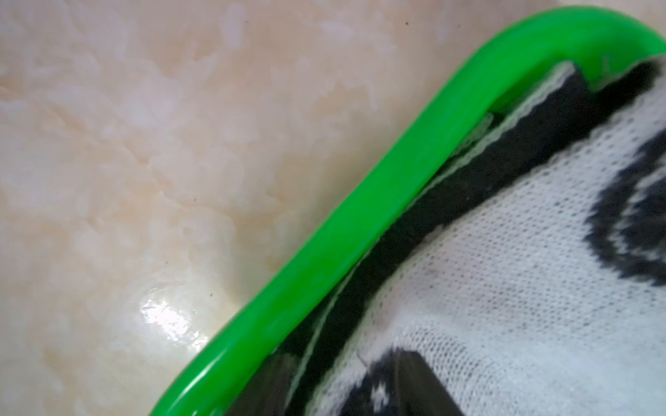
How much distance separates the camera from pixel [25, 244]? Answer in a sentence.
From where the picture was taken, pixel [25, 244] is about 15.8 cm away.

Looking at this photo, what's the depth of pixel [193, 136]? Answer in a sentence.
The photo places pixel [193, 136] at a depth of 16.9 cm.

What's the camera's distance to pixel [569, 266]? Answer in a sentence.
From where the picture was taken, pixel [569, 266] is about 10.3 cm away.

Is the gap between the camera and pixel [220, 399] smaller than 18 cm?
Yes

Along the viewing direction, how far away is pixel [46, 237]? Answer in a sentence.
The photo places pixel [46, 237] at a depth of 16.0 cm.

